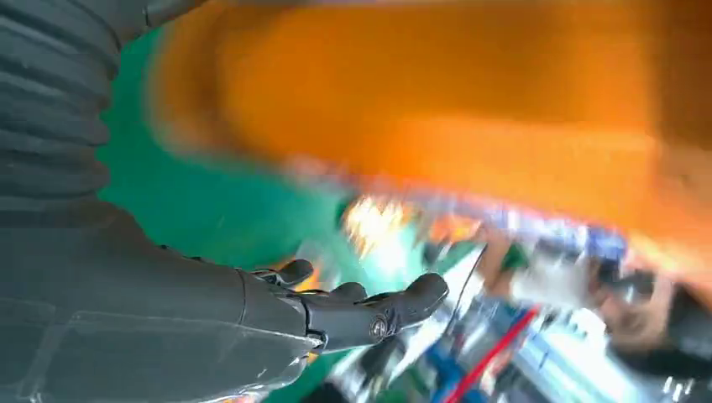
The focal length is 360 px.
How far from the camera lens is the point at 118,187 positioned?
252 millimetres

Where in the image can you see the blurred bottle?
[420, 109]

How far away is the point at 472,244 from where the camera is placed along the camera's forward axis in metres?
0.857

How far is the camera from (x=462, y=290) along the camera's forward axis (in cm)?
86.6

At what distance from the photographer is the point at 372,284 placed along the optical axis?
0.639 m

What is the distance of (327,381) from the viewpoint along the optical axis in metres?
0.782
